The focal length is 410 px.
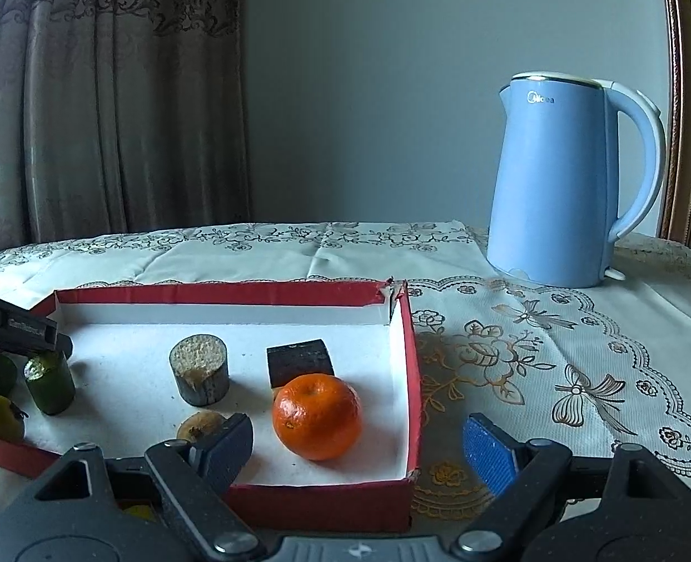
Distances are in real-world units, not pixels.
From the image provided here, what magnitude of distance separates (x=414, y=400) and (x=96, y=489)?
6.03 inches

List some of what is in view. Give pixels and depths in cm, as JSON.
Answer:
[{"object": "red-walled tray", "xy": [414, 373], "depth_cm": 20.7}, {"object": "green cylinder", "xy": [50, 384], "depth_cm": 20.8}, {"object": "light blue kettle", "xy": [574, 183], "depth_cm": 37.7}]

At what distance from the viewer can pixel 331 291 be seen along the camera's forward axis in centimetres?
31.6

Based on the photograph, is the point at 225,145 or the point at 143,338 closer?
the point at 143,338

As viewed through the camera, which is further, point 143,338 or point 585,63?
point 585,63

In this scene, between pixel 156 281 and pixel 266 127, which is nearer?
pixel 156 281

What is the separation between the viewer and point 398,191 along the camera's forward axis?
3.828 ft

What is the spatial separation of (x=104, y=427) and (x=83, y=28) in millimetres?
995

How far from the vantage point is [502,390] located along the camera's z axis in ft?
0.799

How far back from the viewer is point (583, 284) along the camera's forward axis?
0.404 meters

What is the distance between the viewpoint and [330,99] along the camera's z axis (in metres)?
1.155

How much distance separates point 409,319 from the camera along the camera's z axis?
0.846 feet

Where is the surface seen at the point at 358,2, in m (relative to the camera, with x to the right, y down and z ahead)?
(0.031, -0.822, 1.024)

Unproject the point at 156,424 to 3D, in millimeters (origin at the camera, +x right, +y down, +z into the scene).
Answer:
(-111, 81, 215)

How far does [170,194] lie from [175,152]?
0.142m

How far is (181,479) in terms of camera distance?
0.072 meters

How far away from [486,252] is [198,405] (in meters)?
0.402

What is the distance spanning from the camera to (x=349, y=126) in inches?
45.58
